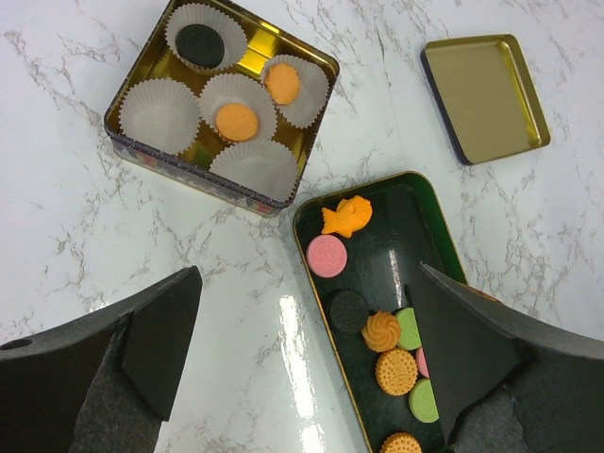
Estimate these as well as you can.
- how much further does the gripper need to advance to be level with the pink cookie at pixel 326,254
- The gripper's remaining advance to be level with the pink cookie at pixel 326,254 is 14.2cm.
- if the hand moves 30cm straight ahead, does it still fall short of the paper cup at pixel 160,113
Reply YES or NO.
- NO.
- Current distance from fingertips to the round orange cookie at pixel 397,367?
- The straight-line distance between the gripper tips and the round orange cookie at pixel 397,367 is 28.4cm.
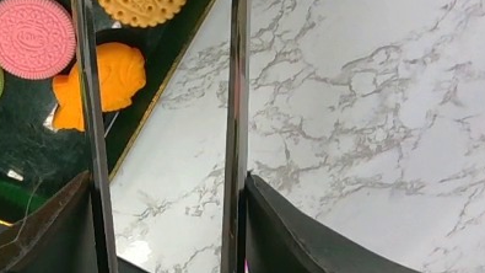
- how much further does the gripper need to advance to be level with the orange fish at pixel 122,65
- The gripper's remaining advance to be level with the orange fish at pixel 122,65 is 9.4cm.
